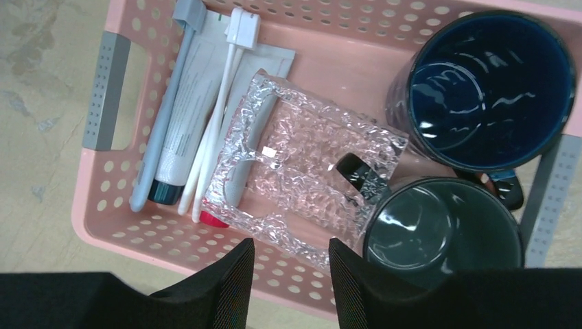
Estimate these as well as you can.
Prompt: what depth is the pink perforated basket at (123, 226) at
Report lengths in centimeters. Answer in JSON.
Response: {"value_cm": 22.9}

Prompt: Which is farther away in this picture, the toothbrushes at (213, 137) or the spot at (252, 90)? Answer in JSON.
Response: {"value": "toothbrushes at (213, 137)"}

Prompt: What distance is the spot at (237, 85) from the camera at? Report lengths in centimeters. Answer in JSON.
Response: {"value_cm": 25.7}

